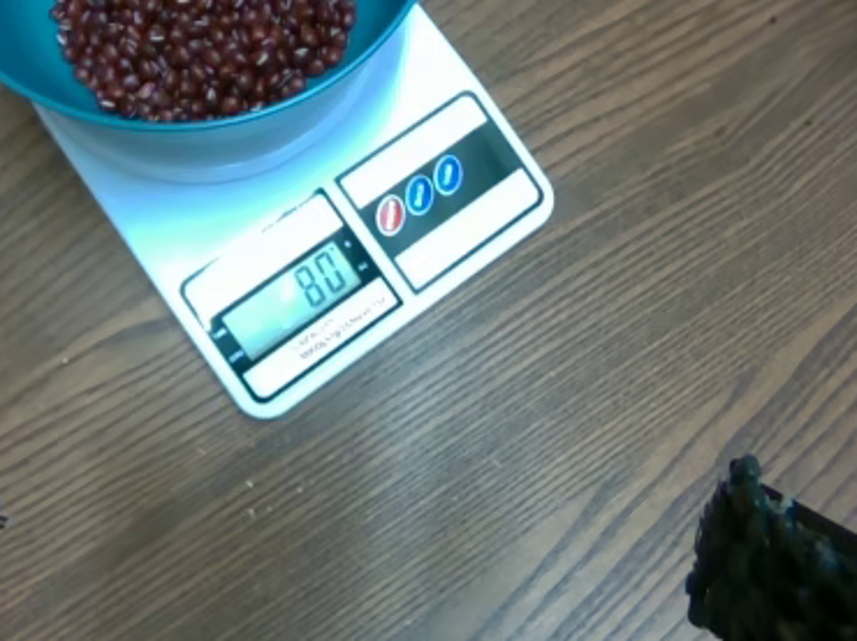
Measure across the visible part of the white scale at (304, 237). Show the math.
True size ≈ 15.2 cm
Opposite edges: (147, 271), (460, 56)
Size in the image = √((460 - 147)² + (271 - 56)²) = 380 px
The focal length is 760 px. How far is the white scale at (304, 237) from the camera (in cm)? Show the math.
Depth = focal length × true size / size in the image = 760 × 15.2 / 380 = 30.4 cm
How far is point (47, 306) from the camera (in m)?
0.304
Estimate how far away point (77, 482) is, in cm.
29.1
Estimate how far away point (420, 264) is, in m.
0.299
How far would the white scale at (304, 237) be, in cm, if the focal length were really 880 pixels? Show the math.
Depth = focal length × true size / size in the image = 880 × 15.2 / 380 = 35.2 cm
